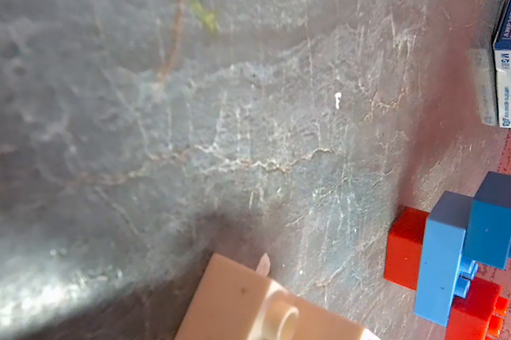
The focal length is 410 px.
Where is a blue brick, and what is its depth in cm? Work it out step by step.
Pixel: (446, 269)
Endpoints: (440, 324), (457, 194)
Apparent size = √((457 − 440)² + (324 − 194)²) = 131 px
Actual size ≈ 7.0 cm
Distance = focal length × actual size / apparent size = 410 × 7.0 / 131 = 21.9 cm
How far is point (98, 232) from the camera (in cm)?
7.6
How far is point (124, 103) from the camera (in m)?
0.073
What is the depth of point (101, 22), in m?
0.066
